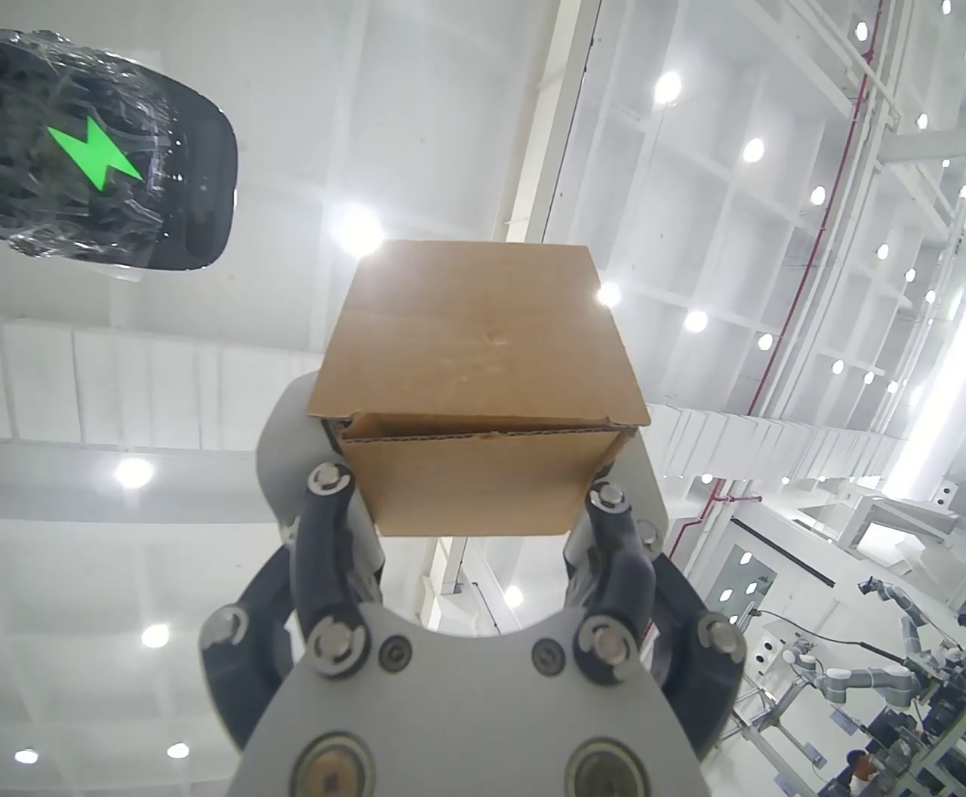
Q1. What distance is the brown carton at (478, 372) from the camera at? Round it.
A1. 4 in.

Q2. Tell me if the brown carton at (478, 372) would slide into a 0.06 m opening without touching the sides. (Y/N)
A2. N.

